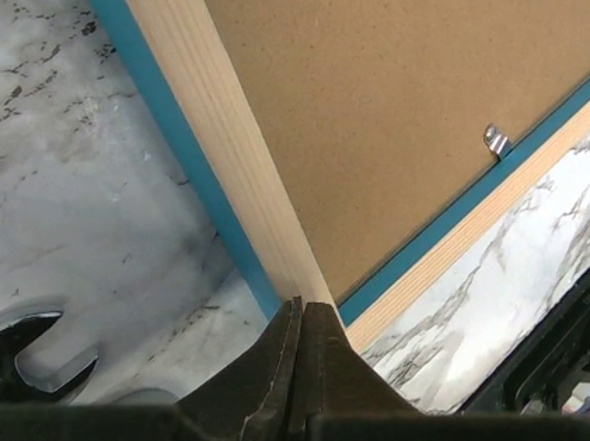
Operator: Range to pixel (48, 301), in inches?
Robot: 5.1 in
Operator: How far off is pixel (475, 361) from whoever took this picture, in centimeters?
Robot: 27.6 cm
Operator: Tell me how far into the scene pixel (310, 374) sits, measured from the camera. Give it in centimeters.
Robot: 9.2 cm
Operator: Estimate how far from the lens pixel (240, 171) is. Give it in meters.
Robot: 0.129 m
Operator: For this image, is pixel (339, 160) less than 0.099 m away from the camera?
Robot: No
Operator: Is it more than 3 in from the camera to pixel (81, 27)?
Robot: Yes
